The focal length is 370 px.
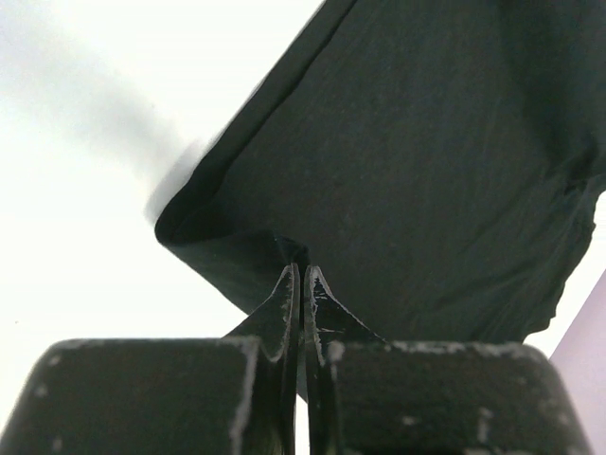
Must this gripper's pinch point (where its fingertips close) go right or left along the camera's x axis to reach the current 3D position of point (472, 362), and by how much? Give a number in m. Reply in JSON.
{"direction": "right", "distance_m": 0.017}

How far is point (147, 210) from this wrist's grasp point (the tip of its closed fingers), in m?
0.09

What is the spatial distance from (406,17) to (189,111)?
0.16 meters

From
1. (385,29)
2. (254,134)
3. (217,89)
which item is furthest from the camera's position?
(385,29)

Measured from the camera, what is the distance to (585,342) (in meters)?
0.80

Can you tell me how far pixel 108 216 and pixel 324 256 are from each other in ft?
0.47

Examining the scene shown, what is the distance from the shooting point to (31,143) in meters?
0.15

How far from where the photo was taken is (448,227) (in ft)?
1.16

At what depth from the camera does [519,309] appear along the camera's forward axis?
1.782 feet

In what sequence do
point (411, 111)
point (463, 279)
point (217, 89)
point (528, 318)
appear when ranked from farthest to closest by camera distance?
point (528, 318) > point (463, 279) > point (411, 111) > point (217, 89)

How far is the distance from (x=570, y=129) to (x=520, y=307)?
279 millimetres

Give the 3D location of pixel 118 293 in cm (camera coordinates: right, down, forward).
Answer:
(-9.6, 3.2, 18.9)

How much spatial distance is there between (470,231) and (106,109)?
34.3 cm

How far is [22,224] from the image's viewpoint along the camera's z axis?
0.15 m

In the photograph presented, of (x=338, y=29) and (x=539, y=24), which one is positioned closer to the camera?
(x=338, y=29)

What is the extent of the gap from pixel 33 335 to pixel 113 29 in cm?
14.1

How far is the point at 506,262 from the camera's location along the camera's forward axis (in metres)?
0.46

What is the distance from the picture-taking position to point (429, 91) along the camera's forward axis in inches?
10.72

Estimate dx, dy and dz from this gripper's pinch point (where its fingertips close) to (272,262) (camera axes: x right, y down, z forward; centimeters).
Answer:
(-1.2, -0.4, 0.7)

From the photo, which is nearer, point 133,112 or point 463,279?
point 133,112

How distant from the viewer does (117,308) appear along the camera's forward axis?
191mm

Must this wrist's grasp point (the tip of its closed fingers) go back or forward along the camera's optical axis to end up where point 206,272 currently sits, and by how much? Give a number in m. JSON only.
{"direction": "forward", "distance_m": 0.054}

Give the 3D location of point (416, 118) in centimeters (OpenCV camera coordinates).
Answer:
(8.2, -8.3, 27.4)

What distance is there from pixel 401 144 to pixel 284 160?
10.3 cm

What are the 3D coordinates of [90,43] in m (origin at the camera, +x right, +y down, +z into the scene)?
(-0.087, -0.075, 0.147)

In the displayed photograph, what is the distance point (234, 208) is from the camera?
209mm

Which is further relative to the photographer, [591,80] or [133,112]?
[591,80]
